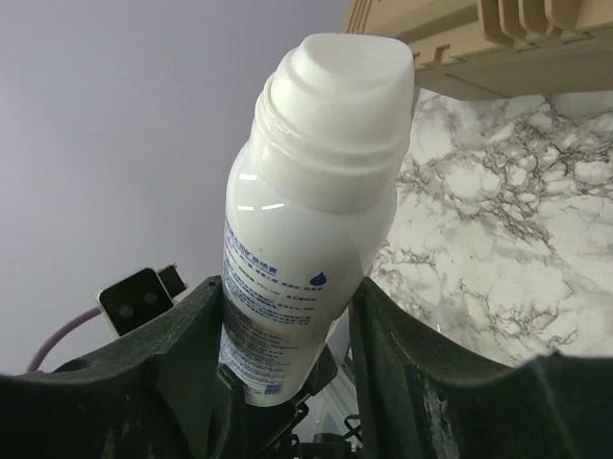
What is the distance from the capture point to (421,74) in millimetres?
413

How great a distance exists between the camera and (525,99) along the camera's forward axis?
1.608ft

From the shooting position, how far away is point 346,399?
74.6 cm

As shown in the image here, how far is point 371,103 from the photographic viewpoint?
7.9 centimetres

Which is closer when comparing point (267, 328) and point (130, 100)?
point (267, 328)

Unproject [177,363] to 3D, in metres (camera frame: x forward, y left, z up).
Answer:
(0.085, 0.027, -0.028)

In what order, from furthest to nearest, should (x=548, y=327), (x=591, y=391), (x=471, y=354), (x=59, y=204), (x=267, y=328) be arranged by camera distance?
(x=59, y=204), (x=548, y=327), (x=267, y=328), (x=471, y=354), (x=591, y=391)

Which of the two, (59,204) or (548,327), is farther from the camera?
(59,204)

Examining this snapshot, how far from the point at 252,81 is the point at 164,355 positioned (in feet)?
2.287

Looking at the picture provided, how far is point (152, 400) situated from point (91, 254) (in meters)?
0.688

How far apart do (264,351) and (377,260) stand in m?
0.641

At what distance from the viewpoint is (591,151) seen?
15.48 inches

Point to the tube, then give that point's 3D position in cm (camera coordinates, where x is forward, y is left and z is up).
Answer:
(307, 210), at (9.0, 0.0, 0.4)

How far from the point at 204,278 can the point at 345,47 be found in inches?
27.22

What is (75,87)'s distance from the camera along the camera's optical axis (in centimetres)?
63.4

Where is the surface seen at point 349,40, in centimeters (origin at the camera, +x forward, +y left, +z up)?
(9.0, -1.0, 4.2)

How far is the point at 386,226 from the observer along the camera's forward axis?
0.340ft

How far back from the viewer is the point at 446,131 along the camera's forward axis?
0.637 metres
